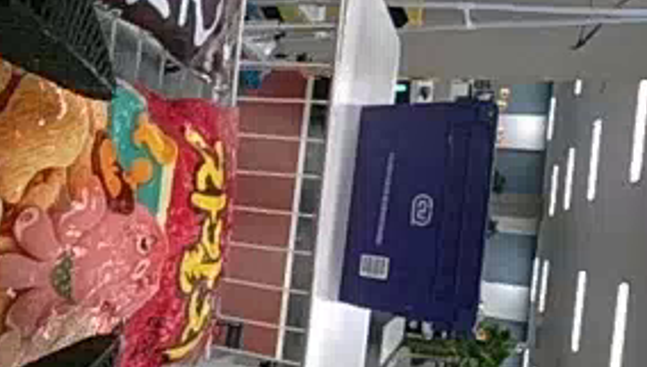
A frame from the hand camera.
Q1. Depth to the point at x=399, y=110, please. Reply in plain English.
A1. The distance between the camera and the point at x=399, y=110 comes out to 121.4cm.

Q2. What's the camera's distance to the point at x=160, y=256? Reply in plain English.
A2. The point at x=160, y=256 is at a depth of 22.6cm.

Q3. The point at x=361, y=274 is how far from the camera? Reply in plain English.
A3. From the lens, the point at x=361, y=274 is about 117.8cm away.

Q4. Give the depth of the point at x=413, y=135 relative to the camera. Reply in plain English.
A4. Measured from the camera, the point at x=413, y=135 is 119.0cm away.

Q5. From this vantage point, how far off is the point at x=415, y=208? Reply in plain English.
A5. The camera is separated from the point at x=415, y=208 by 115.8cm.

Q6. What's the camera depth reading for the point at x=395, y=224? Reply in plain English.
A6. The point at x=395, y=224 is at a depth of 116.8cm.

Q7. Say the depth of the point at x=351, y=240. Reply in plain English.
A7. The point at x=351, y=240 lies at roughly 120.3cm from the camera.

